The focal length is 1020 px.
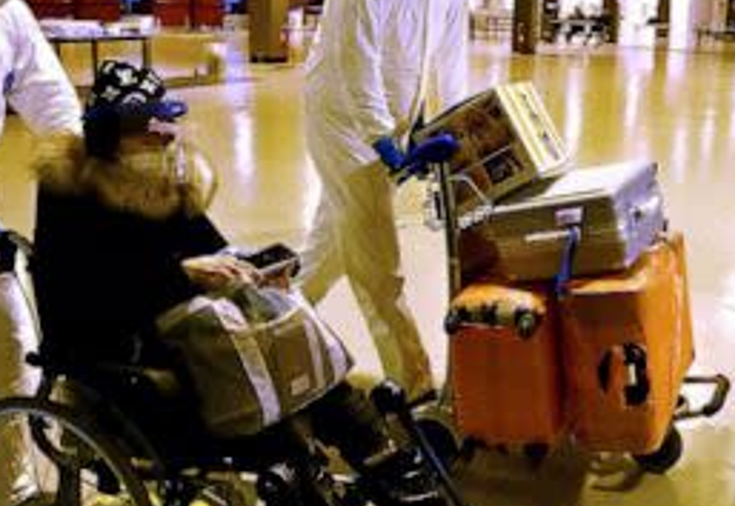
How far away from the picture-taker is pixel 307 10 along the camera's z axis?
3281cm

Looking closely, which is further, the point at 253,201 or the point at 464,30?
the point at 253,201

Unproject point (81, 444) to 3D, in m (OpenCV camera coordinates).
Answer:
(-0.54, 0.37, 2.01)

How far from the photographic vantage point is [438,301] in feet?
13.3

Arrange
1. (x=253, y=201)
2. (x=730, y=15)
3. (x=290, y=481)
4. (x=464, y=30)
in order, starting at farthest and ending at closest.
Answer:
(x=730, y=15), (x=253, y=201), (x=464, y=30), (x=290, y=481)

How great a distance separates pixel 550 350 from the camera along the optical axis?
241 cm

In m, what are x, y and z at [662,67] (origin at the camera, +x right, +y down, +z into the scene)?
(5.55, -3.49, 18.74)

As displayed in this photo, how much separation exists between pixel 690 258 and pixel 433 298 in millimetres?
1487

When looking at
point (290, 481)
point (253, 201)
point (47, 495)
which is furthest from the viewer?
point (253, 201)

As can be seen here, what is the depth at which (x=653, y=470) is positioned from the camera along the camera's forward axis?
2.72 m

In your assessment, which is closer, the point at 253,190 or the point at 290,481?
the point at 290,481

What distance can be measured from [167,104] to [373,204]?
1.10 m

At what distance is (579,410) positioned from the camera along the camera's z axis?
243 centimetres

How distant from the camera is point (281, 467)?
1825 millimetres

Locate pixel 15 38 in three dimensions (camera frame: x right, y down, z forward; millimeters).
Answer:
(-828, -508, 2525)

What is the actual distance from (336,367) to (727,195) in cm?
507

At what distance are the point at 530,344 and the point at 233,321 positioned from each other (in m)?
0.86

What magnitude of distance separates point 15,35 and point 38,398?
1.01m

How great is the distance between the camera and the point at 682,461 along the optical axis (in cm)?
277

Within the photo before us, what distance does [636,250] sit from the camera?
2451 mm

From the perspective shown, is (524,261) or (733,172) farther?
(733,172)

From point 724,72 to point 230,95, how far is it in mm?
10110

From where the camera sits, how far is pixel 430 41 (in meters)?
3.10
